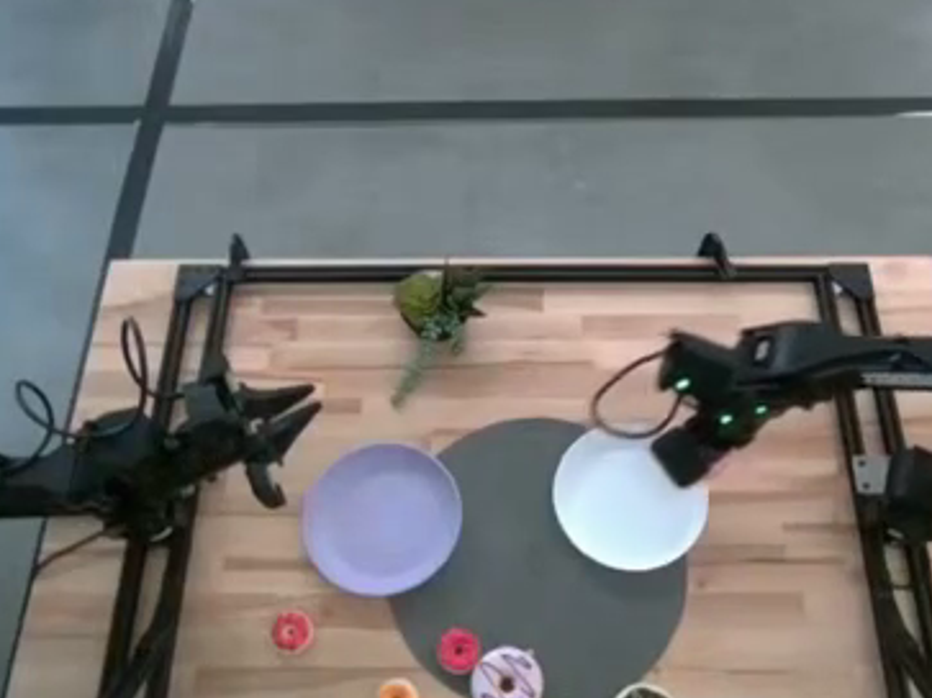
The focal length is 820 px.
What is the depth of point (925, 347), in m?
0.709
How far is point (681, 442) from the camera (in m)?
0.905
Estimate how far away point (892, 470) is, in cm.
92.7
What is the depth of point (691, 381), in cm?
82.5
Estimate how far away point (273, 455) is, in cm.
87.7
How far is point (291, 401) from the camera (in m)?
0.912
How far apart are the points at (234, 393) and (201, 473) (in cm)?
9.6
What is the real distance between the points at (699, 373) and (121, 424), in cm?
56.9
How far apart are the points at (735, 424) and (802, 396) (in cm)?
12.3
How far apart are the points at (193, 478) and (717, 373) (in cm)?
55.7
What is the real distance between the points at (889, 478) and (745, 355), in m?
0.267
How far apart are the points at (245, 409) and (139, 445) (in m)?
0.137
